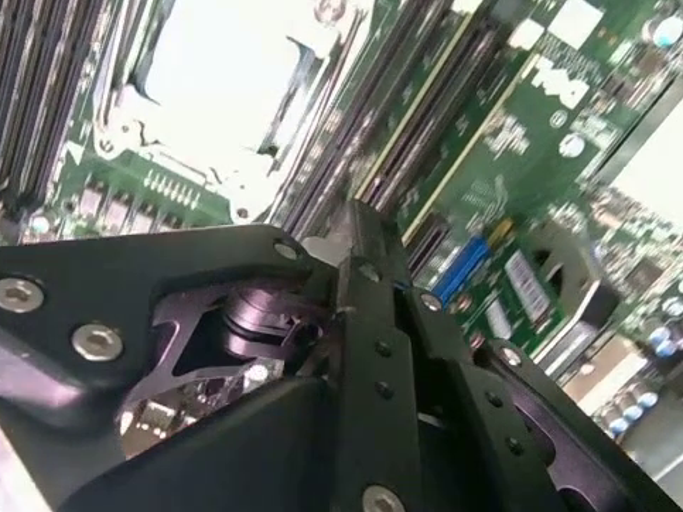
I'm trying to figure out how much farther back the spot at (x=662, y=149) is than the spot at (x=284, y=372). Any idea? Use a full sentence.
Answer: The front-to-back separation from the spot at (x=284, y=372) back to the spot at (x=662, y=149) is 3.1 inches.
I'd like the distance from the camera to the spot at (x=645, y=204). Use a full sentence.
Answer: The range from the camera to the spot at (x=645, y=204) is 8.2 inches.
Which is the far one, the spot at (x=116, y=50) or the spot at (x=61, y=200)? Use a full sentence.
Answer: Of the spot at (x=116, y=50) and the spot at (x=61, y=200), the camera is farther from the spot at (x=61, y=200).
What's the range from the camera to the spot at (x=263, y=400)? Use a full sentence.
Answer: In this image, the depth of the spot at (x=263, y=400) is roughly 3.2 inches.
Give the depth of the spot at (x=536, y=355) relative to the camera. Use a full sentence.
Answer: The distance from the camera to the spot at (x=536, y=355) is 6.4 inches.
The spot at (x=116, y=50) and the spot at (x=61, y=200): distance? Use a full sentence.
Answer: Between the spot at (x=116, y=50) and the spot at (x=61, y=200), the distance is 2.6 inches.
